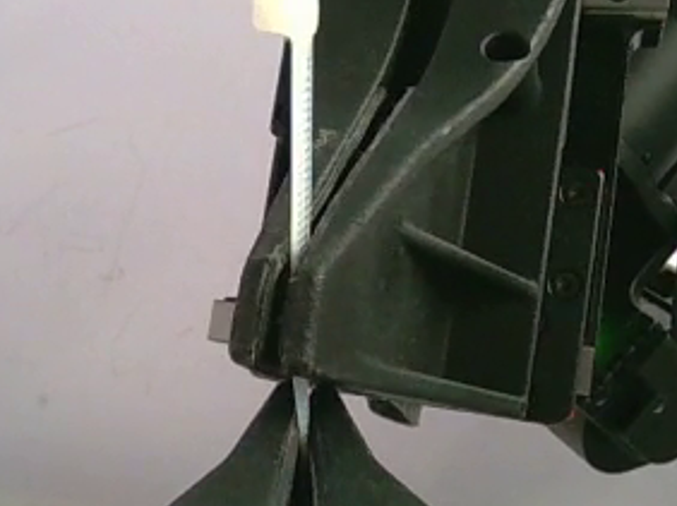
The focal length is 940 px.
From the lens, the spot at pixel (111, 197) is about 695 mm away.
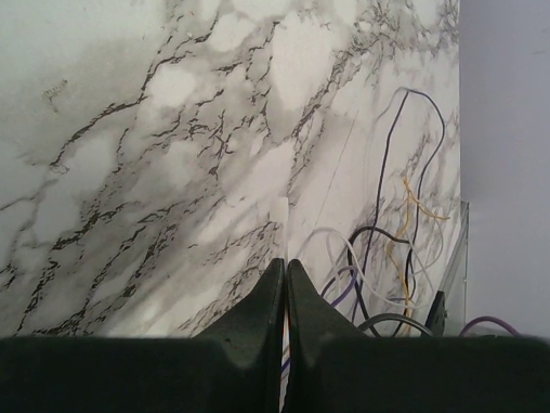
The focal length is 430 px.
From the lens, the spot at pixel (87, 350) is about 34 mm away.
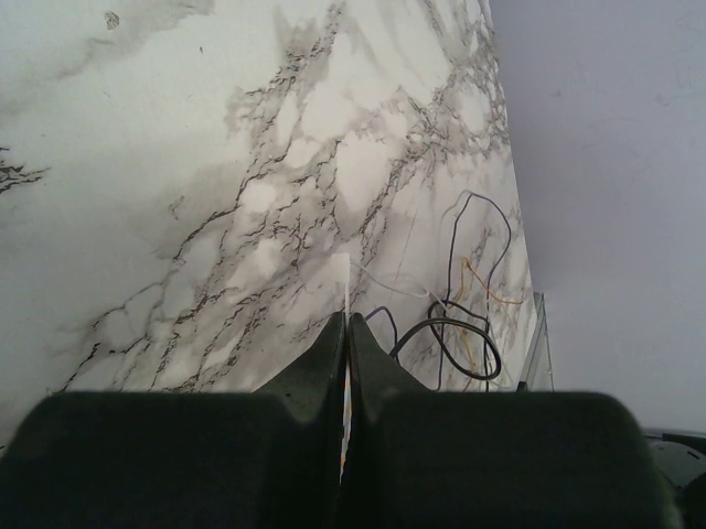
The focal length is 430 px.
From the lens, the spot at pixel (466, 132) is about 423 mm away.
